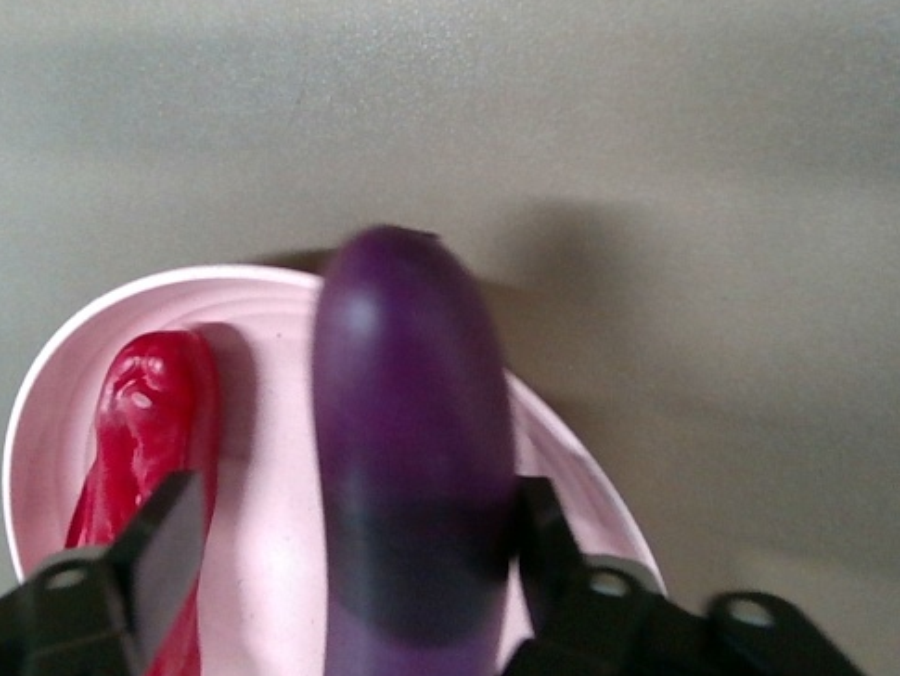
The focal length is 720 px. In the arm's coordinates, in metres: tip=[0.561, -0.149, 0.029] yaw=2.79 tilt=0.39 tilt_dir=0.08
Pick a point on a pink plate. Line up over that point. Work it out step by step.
Pink plate: at (262, 582)
Going straight down, the gripper lands at: (357, 532)
Error right in the image ≈ -0.046 m
Error up in the image ≈ -0.048 m
Image right, in the arm's axes = (cos(yaw), sin(yaw)) = (cos(2.79), sin(2.79)) = (-0.939, 0.344)
Image up, in the arm's axes = (-sin(yaw), cos(yaw)) = (-0.344, -0.939)
Move = error right × image right + error up × image up = -0.046 × (-0.939, 0.344) + (-0.048) × (-0.344, -0.939) = (0.060, 0.029) m
New position = tip + move = (0.561, -0.149) + (0.060, 0.029) = (0.621, -0.120) m
Length of the move = √(0.060² + 0.029²) = 0.067 m
Lined up already (within 0.02 m)? 0.067 ≥ 0.02, so no
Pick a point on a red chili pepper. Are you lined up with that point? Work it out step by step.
Red chili pepper: at (160, 396)
Going straight down, the gripper lands at: (357, 532)
Error right in the image ≈ -0.055 m
Error up in the image ≈ 0.025 m
Image right, in the arm's axes = (cos(yaw), sin(yaw)) = (cos(2.79), sin(2.79)) = (-0.939, 0.344)
Image up, in the arm's axes = (-sin(yaw), cos(yaw)) = (-0.344, -0.939)
Move = error right × image right + error up × image up = -0.055 × (-0.939, 0.344) + 0.025 × (-0.344, -0.939) = (0.043, -0.042) m
New position = tip + move = (0.561, -0.149) + (0.043, -0.042) = (0.604, -0.191) m
Length of the move = √(0.043² + (-0.042)²) = 0.060 m
Lined up (within 0.02 m)? 0.060 ≥ 0.02, so no
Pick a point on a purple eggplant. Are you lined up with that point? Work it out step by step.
Purple eggplant: at (411, 390)
Going straight down, the gripper lands at: (357, 532)
Error right in the image ≈ 0.025 m
Error up in the image ≈ 0.052 m
Image right, in the arm's axes = (cos(yaw), sin(yaw)) = (cos(2.79), sin(2.79)) = (-0.939, 0.344)
Image up, in the arm's axes = (-sin(yaw), cos(yaw)) = (-0.344, -0.939)
Move = error right × image right + error up × image up = 0.025 × (-0.939, 0.344) + 0.052 × (-0.344, -0.939) = (-0.041, -0.040) m
New position = tip + move = (0.561, -0.149) + (-0.041, -0.040) = (0.520, -0.189) m
Length of the move = √((-0.041)² + (-0.040)²) = 0.057 m
Lined up (within 0.02 m)? 0.057 ≥ 0.02, so no
